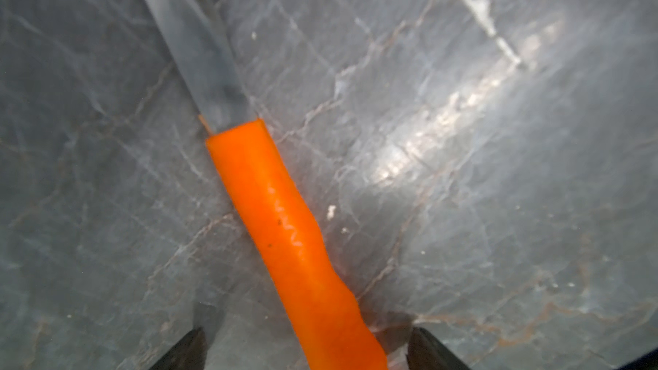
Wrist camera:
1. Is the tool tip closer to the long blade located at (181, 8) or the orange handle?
orange handle
